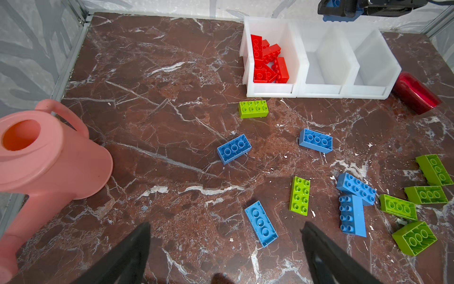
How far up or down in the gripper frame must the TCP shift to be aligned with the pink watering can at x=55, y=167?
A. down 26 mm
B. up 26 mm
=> A. down 26 mm
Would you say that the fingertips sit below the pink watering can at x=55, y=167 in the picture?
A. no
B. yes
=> B. yes
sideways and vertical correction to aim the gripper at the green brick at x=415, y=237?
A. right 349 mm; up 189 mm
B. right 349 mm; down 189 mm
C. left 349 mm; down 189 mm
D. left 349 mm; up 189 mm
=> B. right 349 mm; down 189 mm
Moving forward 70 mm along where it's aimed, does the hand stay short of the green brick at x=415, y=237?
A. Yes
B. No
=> A. Yes
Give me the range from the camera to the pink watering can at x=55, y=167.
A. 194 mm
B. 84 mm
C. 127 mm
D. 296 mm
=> A. 194 mm
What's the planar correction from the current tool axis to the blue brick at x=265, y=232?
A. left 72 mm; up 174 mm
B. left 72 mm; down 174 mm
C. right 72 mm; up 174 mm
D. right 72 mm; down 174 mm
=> D. right 72 mm; down 174 mm
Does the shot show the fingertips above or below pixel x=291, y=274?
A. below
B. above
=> B. above
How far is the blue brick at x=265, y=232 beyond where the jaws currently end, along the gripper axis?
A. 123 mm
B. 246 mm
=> A. 123 mm
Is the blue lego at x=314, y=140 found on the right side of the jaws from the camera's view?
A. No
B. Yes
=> B. Yes
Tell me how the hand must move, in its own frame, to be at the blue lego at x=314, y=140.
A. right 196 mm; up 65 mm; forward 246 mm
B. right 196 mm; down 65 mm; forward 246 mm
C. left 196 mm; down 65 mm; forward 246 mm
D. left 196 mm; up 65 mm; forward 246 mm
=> B. right 196 mm; down 65 mm; forward 246 mm
